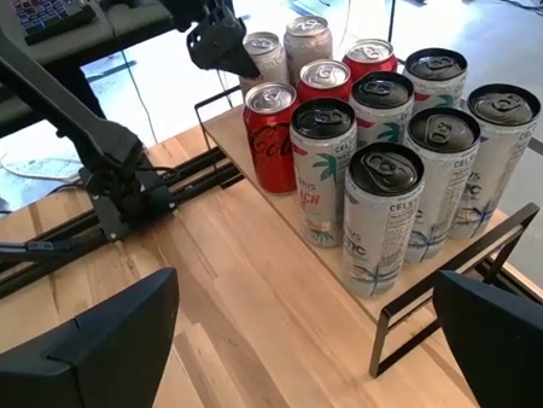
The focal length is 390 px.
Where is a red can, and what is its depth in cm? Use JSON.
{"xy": [269, 98], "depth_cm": 41.2}
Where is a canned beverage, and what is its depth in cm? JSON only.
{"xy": [323, 128], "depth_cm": 32.2}
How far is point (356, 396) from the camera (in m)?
0.469
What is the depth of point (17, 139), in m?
2.309
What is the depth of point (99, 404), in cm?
6.6
